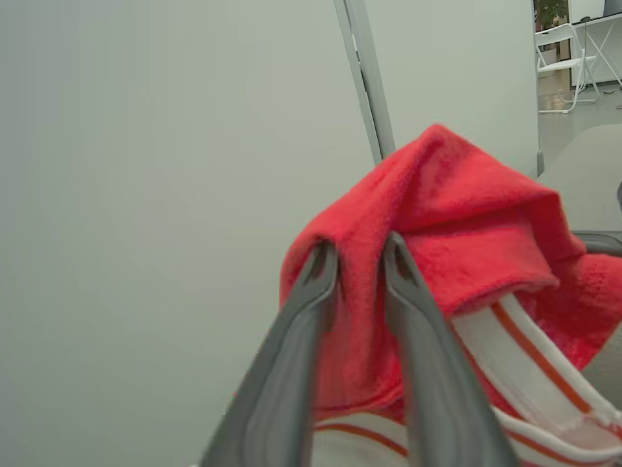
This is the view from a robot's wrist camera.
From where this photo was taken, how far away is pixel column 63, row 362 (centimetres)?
46 centimetres
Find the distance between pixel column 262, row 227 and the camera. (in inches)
24 inches
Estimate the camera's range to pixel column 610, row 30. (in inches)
100 inches
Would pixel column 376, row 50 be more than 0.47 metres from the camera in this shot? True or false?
true
